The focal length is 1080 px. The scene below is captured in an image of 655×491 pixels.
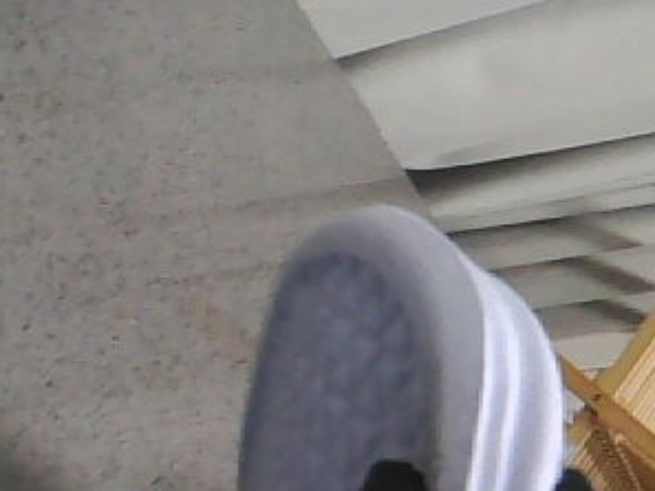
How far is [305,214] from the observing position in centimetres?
68.9

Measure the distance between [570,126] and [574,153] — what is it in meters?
0.091

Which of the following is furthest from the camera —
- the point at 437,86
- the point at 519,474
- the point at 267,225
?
the point at 437,86

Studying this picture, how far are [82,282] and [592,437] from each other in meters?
0.596

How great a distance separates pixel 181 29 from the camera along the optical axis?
0.562 meters

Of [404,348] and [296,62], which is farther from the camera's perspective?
[296,62]

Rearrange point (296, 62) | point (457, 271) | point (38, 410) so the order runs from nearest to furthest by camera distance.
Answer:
point (457, 271) < point (38, 410) < point (296, 62)

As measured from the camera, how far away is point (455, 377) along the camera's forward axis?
10.8 centimetres

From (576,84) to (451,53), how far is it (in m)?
0.103

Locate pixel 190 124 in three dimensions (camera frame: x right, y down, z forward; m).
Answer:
(-0.067, -0.060, 0.556)

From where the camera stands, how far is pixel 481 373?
10.6cm

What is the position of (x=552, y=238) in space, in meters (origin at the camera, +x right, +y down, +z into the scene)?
(0.232, -0.007, 1.104)

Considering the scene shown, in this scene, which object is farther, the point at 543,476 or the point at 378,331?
the point at 378,331

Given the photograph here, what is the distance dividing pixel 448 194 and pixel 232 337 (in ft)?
1.625

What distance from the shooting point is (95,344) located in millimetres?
445

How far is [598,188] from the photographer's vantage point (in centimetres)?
99.1

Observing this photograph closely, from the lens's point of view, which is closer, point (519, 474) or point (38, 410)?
point (519, 474)

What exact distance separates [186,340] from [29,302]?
0.387 feet

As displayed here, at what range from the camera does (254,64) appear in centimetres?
64.8

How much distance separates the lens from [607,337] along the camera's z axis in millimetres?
1298

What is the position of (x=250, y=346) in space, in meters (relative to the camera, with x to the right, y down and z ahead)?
(-0.040, 0.053, 0.580)

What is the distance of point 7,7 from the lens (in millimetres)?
425

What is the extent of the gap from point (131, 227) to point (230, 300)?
9.6 centimetres
